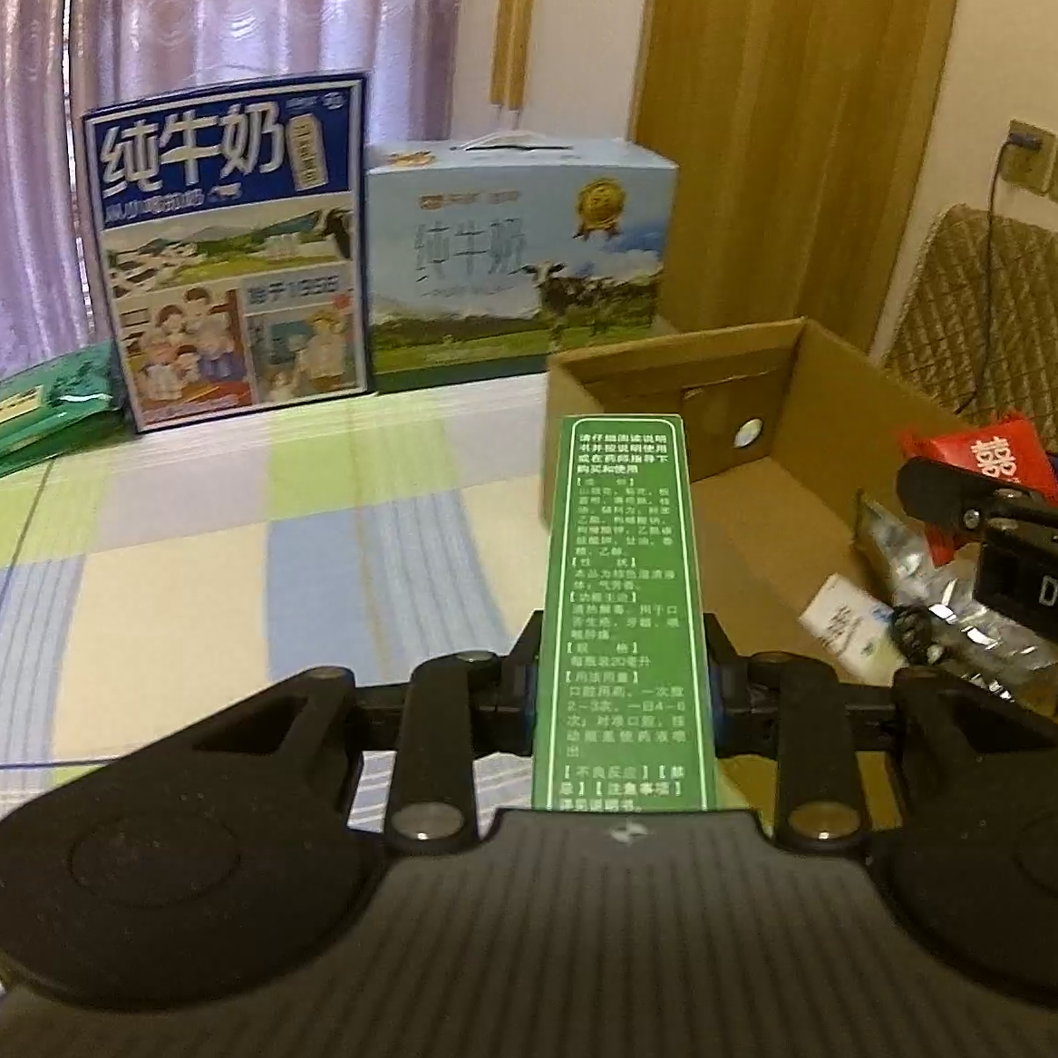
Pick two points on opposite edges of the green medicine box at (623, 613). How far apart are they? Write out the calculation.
Physical span: about 2.9 cm
Edge pixels: (544, 613), (703, 613)
Apparent span = 703 - 544 = 159 px
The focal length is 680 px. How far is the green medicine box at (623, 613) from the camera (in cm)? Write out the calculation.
Depth = focal length * physical span / apparent span = 680 * 2.9 / 159 = 12.4 cm
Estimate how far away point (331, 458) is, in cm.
49.6
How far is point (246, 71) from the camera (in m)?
1.031
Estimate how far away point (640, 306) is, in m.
0.639
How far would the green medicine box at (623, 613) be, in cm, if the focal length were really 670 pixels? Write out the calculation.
Depth = focal length * physical span / apparent span = 670 * 2.9 / 159 = 12.2 cm
